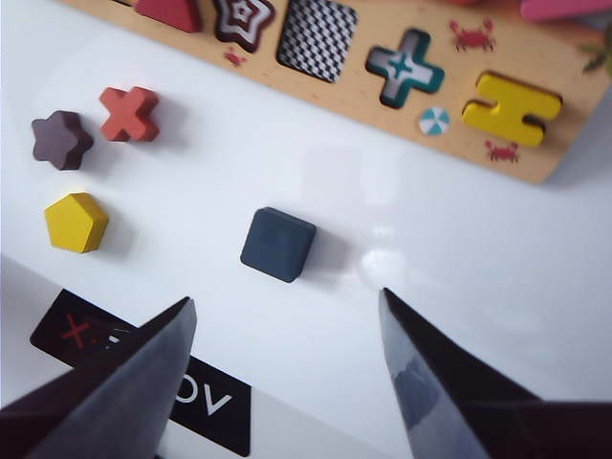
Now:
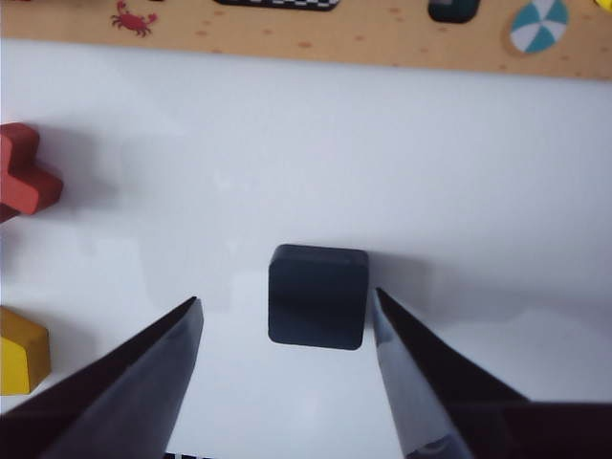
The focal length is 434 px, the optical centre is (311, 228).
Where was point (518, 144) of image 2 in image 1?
[419, 189]
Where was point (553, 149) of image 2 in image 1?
[438, 198]
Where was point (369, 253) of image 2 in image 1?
[317, 228]
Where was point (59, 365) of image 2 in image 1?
[105, 245]
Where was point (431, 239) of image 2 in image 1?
[357, 232]
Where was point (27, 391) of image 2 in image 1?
[80, 251]
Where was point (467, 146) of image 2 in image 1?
[390, 181]
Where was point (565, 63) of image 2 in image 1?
[446, 146]
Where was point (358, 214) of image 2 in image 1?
[318, 203]
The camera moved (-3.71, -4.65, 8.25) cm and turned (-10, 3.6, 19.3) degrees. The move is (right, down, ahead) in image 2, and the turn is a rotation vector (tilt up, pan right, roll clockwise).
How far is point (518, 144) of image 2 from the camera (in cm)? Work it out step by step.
Same point in image 1: (419, 189)
Lens distortion: small
With the camera's turn undone = (419, 189) rotated by (10, -3.6, -19.3) degrees = (362, 83)
Shift in x = 362 − 518 = -156 px
Pixels from centre = 362 − 311 = 51 px
Depth = (focal length × move right − pixels from centre × move ahead) ÷ shift = (434 × (-3.71) − 51 × 8.25) ÷ (-156) = (-1610.14 − 420.75) ÷ (-156) = -2030.89 ÷ (-156) = 13.0 cm
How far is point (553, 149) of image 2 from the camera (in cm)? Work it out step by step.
Same point in image 1: (438, 198)
Lens distortion: small
With the camera's turn undone = (438, 198) rotated by (10, -3.6, -19.3) degrees = (383, 85)
Shift in x = 383 − 553 = -170 px
Pixels from centre = 383 − 311 = 72 px
Depth = (focal length × move right − pixels from centre × move ahead) ÷ shift = (434 × (-3.71) − 72 × 8.25) ÷ (-170) = (-1610.14 − 594) ÷ (-170) = -2204.14 ÷ (-170) = 13.0 cm
